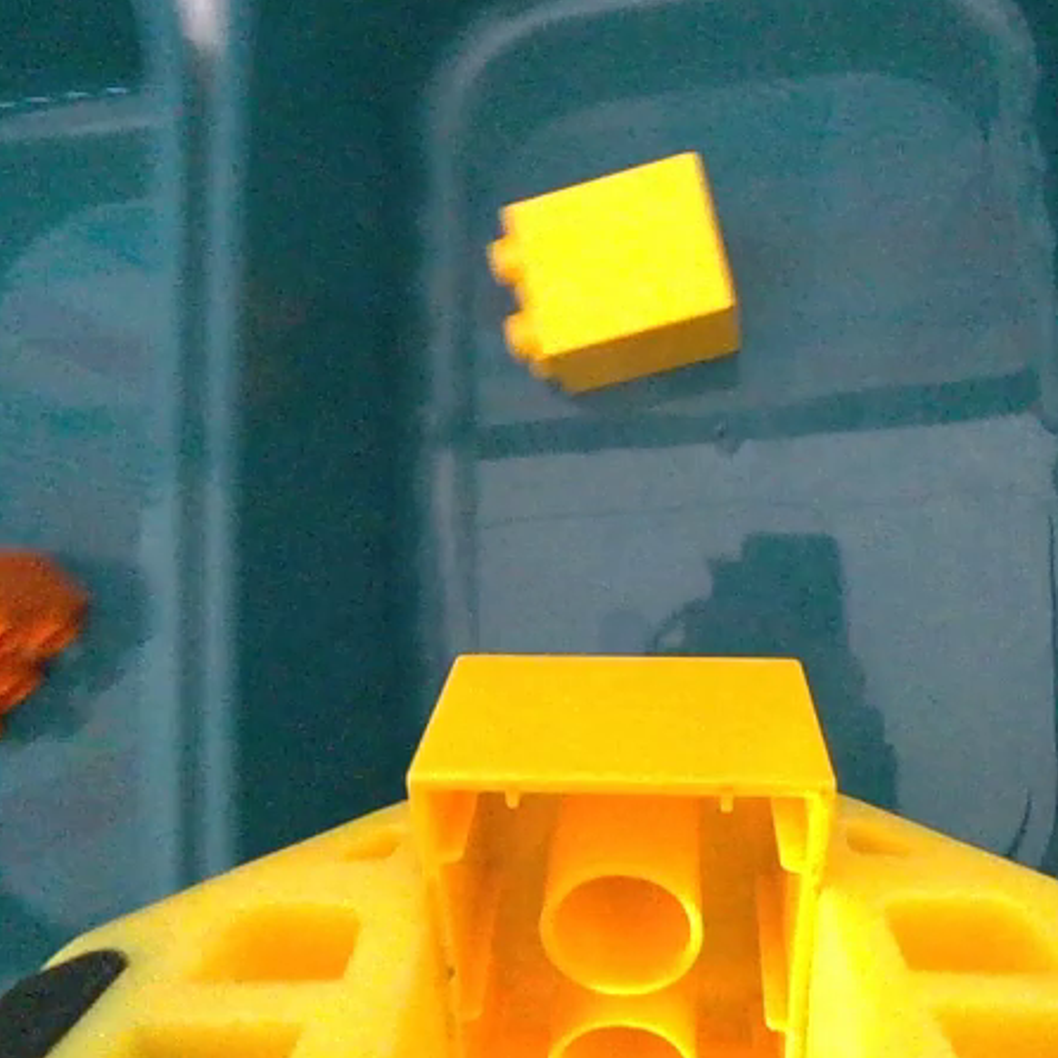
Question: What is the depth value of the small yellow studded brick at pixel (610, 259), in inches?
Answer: about 6.9 inches

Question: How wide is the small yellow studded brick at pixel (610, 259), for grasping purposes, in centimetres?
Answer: about 3.9 centimetres

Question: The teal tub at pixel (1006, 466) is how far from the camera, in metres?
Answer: about 0.190 metres

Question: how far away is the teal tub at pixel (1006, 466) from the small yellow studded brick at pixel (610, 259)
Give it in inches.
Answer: about 3.6 inches

